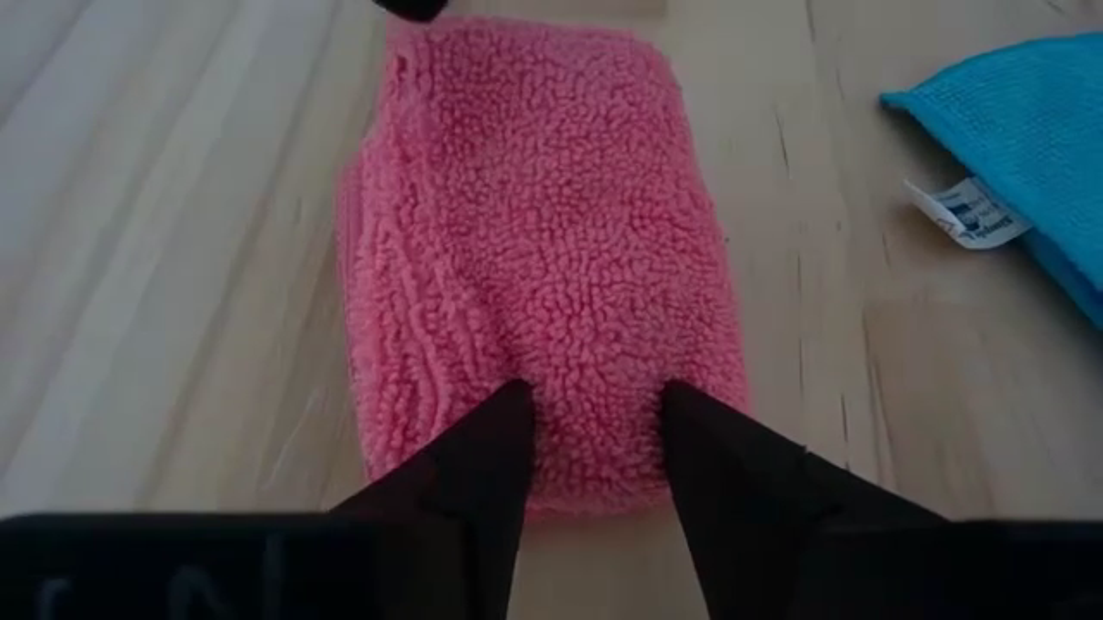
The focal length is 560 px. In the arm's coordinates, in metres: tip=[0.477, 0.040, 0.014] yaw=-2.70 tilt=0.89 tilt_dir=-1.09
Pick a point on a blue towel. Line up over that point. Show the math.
Blue towel: at (1009, 105)
Spot straight below the gripper: (607, 412)
Error right in the picture: about 0.114 m
Error up in the picture: about 0.088 m
Picture right, in the arm's axes = (cos(yaw), sin(yaw)) = (cos(-2.70), sin(-2.70)) = (-0.904, -0.427)
Picture up, in the arm's axes = (-sin(yaw), cos(yaw)) = (0.427, -0.904)
Move = error right * picture right + error up * picture up = 0.114 * (-0.904, -0.427) + 0.088 * (0.427, -0.904) = (-0.065, -0.128) m
Goal = tip + move = (0.477, 0.040) + (-0.065, -0.128) = (0.412, -0.088) m
Length of the move = sqrt((-0.065)^2 + (-0.128)^2) = 0.144 m
Lined up to begin with (within 0.02 m)? 0.144 >= 0.02, so no
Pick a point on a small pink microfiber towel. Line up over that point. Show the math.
Small pink microfiber towel: at (535, 264)
Spot straight below the gripper: (607, 412)
Error right in the picture: about -0.013 m
Error up in the picture: about 0.025 m
Picture right, in the arm's axes = (cos(yaw), sin(yaw)) = (cos(-2.70), sin(-2.70)) = (-0.904, -0.427)
Picture up, in the arm's axes = (-sin(yaw), cos(yaw)) = (0.427, -0.904)
Move = error right * picture right + error up * picture up = -0.013 * (-0.904, -0.427) + 0.025 * (0.427, -0.904) = (0.022, -0.017) m
Goal = tip + move = (0.477, 0.040) + (0.022, -0.017) = (0.499, 0.023) m
Length of the move = sqrt(0.022^2 + (-0.017)^2) = 0.028 m
Lined up to begin with (within 0.02 m)? 0.028 >= 0.02, so no
